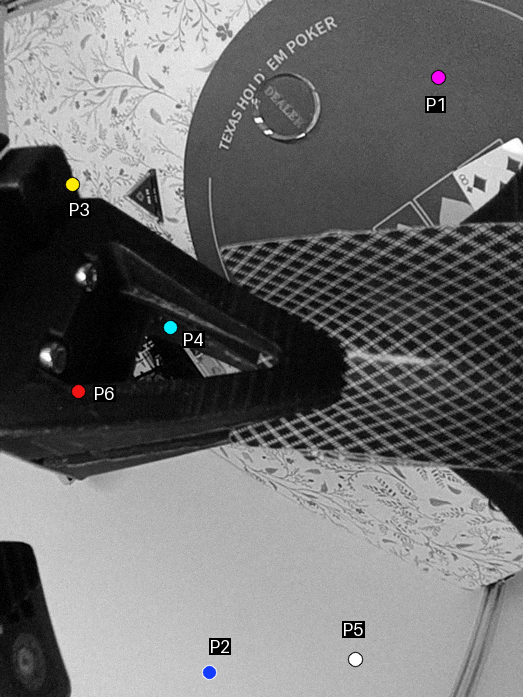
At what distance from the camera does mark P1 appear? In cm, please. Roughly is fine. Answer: 19 centimetres
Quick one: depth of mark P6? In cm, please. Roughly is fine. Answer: 7 centimetres
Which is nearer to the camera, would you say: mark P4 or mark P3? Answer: mark P3
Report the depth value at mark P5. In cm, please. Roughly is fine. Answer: 43 centimetres
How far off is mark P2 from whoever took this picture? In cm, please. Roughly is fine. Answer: 40 centimetres
